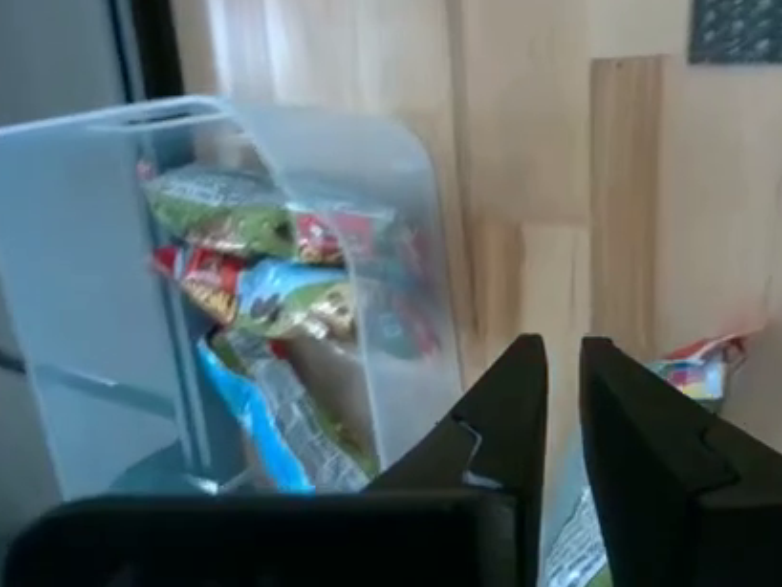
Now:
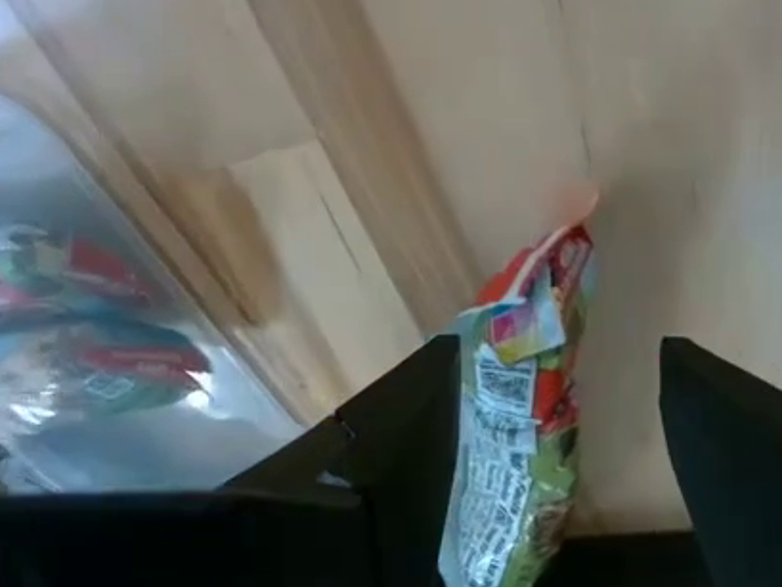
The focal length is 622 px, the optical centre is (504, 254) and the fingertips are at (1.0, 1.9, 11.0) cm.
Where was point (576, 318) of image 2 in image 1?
[726, 391]
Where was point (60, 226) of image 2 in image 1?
[411, 218]
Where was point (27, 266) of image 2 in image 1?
[389, 233]
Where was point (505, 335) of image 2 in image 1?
[681, 382]
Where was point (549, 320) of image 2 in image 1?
[713, 382]
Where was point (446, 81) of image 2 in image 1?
[690, 220]
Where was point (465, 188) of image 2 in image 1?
[672, 289]
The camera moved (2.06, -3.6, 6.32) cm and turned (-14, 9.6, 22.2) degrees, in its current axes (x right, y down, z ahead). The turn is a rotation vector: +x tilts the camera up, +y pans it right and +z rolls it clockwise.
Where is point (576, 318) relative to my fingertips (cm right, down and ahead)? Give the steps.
Same point in image 1: (726, 391)
Lens distortion: small
Without the rotation = (726, 391) rotated by (14, -9.6, -22.2) degrees = (619, 168)
Disparity in y = 168 − 318 = -150 px
Pixels from centre = 168 − 254 = -86 px
Depth = (focal length × move down − pixels from centre × move ahead) ÷ disparity = (622 × (-3.6) − (-86) × 6.32) ÷ (-150) = (-2239.2 − (-543.52)) ÷ (-150) = -1695.68 ÷ (-150) = 11.3 cm
Right of the camera = (x − centre x) × depth ÷ focal length = (576 − 504) × 11.3 ÷ 622 = 1.3 cm
Down from the camera = (y − centre y) × depth ÷ focal length = (318 − 254) × 11.3 ÷ 622 = 1.2 cm
From the fingertips = (right, down, depth) − fingertips = (1.3, 1.2, 11.3) − (1.0, 1.9, 11.0) = (0.3, -0.7, 0.3) cm
Would the fingertips close on that exact spot? maybe
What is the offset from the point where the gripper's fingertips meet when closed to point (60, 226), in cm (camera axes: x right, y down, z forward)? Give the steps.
Same point in image 1: (411, 218)
Lens distortion: small
Without the rotation = (411, 218) rotated by (14, -9.6, -22.2) degrees = (259, 122)
Disparity in x = 259 − 60 = 199 px
Pixels from centre = 259 − 504 = -245 px
Depth = (focal length × move right − pixels from centre × move ahead) ÷ disparity = (622 × 2.06 − (-245) × 6.32) ÷ 199 = (1281.32 − (-1548.4)) ÷ 199 = 2829.72 ÷ 199 = 14.2 cm
Right of the camera ≈ -10.3 cm
Down from the camera ≈ -0.6 cm
From the fingertips = (right, down, depth) − fingertips = (-10.3, -0.6, 14.2) − (1.0, 1.9, 11.0) = (-11.3, -2.5, 3.2) cm
Would the fingertips close on that exact spot? no
